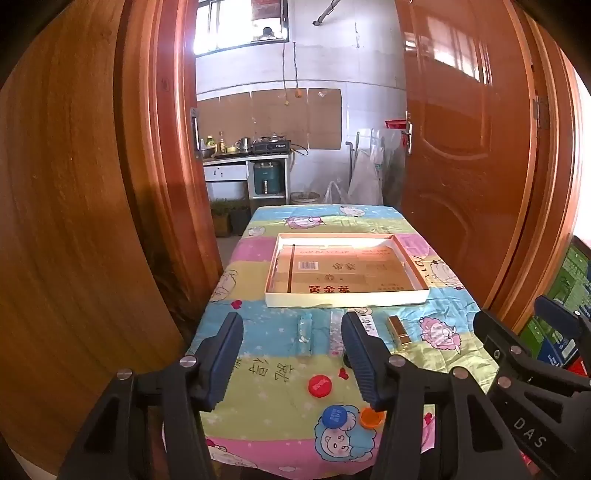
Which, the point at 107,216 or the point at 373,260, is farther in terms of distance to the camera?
the point at 373,260

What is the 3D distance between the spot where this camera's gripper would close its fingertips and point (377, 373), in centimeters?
6.8

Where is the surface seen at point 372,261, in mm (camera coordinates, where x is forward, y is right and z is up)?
(491, 178, -7)

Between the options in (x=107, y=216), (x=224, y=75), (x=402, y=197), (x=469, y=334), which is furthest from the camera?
(x=224, y=75)

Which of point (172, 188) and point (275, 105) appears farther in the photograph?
point (275, 105)

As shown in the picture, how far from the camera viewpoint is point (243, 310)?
1.256 ft

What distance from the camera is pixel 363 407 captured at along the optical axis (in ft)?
0.745

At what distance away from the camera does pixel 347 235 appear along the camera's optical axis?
0.556m

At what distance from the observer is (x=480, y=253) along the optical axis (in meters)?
0.588

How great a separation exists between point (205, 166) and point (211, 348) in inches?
77.69

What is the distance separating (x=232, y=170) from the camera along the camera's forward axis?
1.749m

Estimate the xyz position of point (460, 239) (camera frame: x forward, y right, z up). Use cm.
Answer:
(70.5, 64.7, 7.2)

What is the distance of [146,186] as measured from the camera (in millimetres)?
262

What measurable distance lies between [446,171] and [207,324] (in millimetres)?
995

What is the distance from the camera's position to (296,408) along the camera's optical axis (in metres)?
0.234

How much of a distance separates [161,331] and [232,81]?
8.009 ft

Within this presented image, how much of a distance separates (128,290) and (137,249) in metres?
0.051

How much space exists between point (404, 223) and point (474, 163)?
0.368 m

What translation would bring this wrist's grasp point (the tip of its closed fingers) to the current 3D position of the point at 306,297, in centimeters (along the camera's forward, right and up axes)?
(24.3, 2.3, -3.0)

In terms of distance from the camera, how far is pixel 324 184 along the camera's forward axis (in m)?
2.239

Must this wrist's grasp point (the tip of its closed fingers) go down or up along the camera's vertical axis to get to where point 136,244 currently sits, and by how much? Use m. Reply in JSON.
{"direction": "up", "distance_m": 0.051}

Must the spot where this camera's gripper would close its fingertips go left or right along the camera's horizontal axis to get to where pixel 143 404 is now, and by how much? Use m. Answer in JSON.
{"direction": "left", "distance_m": 0.056}

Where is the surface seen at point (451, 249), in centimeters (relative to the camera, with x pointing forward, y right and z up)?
(76.8, 64.8, 3.4)

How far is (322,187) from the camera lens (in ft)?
7.411

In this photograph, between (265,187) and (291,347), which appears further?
(265,187)

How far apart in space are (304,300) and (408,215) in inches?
40.99

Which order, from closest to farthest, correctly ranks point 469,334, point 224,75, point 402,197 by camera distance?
point 469,334, point 402,197, point 224,75
